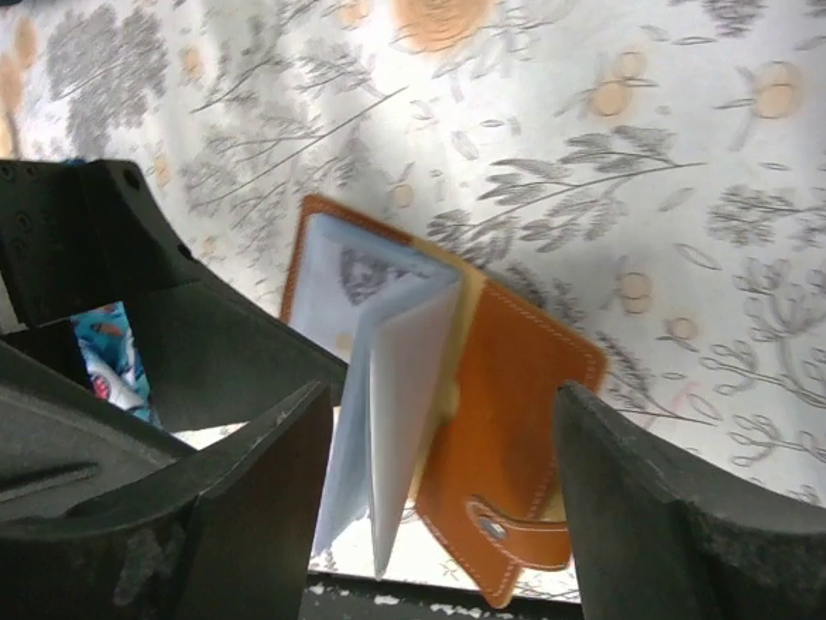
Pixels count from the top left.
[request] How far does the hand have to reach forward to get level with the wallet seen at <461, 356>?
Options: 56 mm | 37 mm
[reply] 56 mm
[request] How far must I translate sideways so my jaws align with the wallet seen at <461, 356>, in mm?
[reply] 7 mm right
